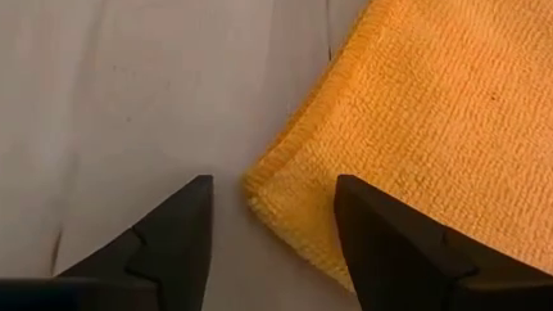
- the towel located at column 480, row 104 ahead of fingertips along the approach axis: 2.8 cm.
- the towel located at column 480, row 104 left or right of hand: Right.
